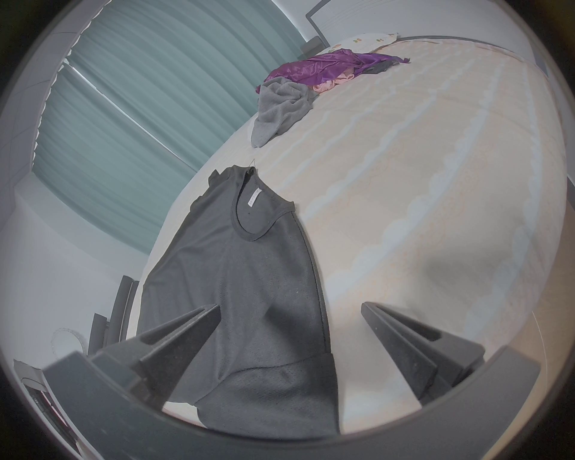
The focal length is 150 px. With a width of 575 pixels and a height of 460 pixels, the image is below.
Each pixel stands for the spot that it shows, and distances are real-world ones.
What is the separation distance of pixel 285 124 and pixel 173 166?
166.2 cm

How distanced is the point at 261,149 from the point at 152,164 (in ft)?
5.660

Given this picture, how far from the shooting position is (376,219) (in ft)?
0.367

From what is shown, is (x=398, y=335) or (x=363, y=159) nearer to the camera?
(x=398, y=335)

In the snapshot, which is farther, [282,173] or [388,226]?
[282,173]

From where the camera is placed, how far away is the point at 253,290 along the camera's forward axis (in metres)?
0.147

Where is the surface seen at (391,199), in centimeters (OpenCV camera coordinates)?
(8.5, -2.5, 11.1)

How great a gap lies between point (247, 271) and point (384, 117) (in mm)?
267

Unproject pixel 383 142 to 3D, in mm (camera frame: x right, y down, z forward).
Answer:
(109, -99, 143)

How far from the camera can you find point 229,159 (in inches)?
20.78

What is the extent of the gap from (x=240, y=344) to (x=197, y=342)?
7.4 centimetres

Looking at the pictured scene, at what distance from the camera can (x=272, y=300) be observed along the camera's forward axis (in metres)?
0.127

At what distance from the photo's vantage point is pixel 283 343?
99mm

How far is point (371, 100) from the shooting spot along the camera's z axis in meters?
0.200

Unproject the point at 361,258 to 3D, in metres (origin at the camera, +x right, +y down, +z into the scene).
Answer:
(0.054, 0.020, 0.105)

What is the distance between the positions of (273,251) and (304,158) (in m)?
0.148

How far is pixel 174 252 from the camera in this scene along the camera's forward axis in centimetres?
37.4

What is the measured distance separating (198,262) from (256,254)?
0.508 feet

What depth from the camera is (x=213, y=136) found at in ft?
4.286

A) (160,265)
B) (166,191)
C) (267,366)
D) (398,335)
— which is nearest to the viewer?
(398,335)

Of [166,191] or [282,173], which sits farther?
[166,191]

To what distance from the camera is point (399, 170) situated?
117 millimetres

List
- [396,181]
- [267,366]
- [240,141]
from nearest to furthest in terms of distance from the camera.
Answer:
[267,366]
[396,181]
[240,141]
